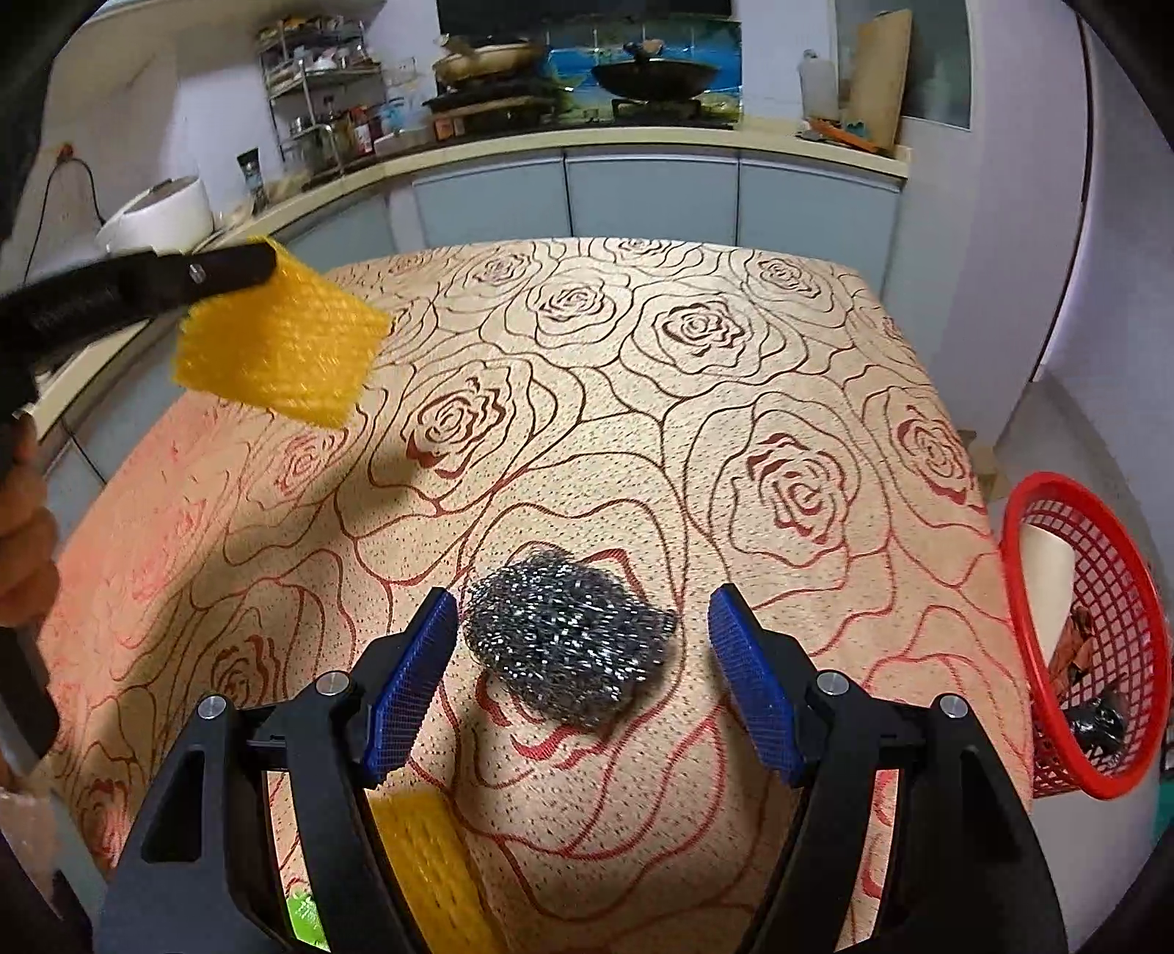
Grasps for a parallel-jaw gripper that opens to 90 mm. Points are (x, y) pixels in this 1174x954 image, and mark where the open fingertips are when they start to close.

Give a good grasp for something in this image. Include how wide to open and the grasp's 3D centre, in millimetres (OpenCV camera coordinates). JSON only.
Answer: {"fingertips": [[511, 776], [607, 547]], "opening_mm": 85, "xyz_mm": [-6, 53, 133]}

